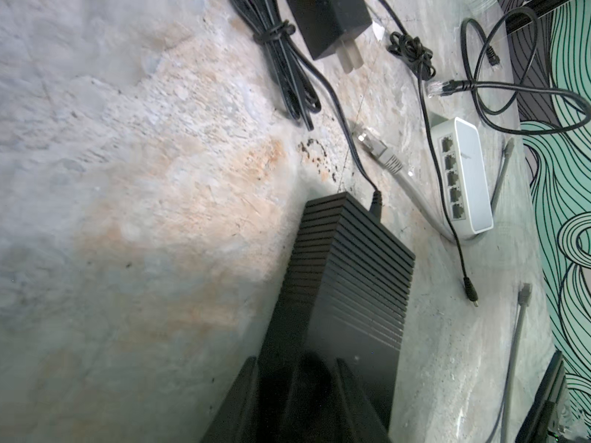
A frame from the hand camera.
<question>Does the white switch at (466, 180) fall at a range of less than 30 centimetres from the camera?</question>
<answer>yep</answer>
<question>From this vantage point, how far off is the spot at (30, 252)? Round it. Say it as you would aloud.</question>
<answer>seven centimetres</answer>
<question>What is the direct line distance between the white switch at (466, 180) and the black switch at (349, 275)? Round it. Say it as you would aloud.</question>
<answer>nineteen centimetres</answer>
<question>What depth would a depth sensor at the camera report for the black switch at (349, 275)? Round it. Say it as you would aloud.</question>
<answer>eleven centimetres</answer>
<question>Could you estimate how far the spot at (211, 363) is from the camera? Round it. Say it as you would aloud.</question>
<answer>nine centimetres</answer>
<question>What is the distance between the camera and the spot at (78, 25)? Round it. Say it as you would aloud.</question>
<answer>eight centimetres</answer>
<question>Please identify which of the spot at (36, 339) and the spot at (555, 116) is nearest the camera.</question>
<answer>the spot at (36, 339)</answer>
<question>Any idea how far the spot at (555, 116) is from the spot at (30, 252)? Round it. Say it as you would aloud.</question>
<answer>eighty-six centimetres</answer>
